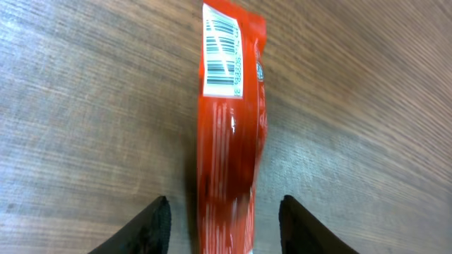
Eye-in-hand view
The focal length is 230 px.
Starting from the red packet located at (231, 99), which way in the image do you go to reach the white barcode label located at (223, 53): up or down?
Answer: up
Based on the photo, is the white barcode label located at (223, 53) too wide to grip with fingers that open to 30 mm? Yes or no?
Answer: no
